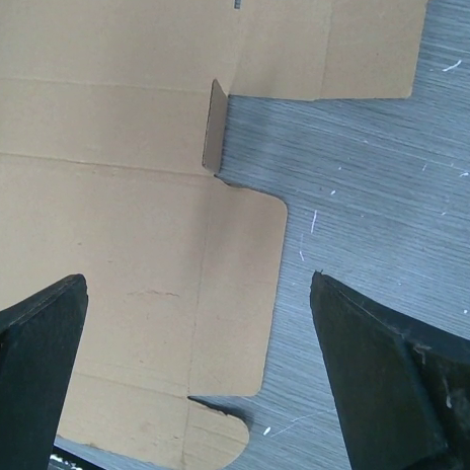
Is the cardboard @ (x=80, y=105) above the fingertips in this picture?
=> yep
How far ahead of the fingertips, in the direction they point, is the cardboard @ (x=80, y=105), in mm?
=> 197 mm
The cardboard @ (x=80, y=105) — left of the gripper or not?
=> yep
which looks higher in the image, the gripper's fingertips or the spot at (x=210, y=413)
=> the gripper's fingertips
